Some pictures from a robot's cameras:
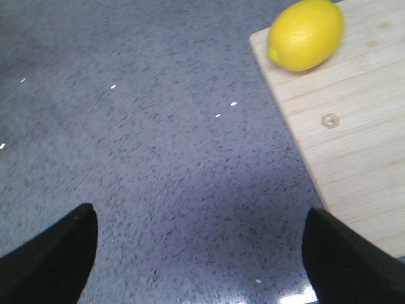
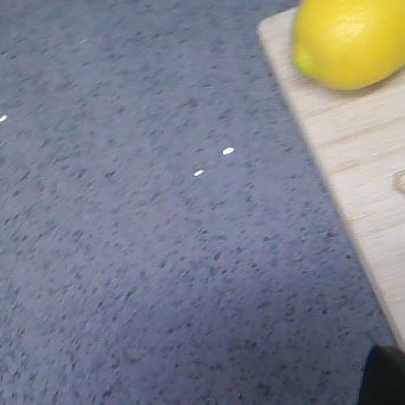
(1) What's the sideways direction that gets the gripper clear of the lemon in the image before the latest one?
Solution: left
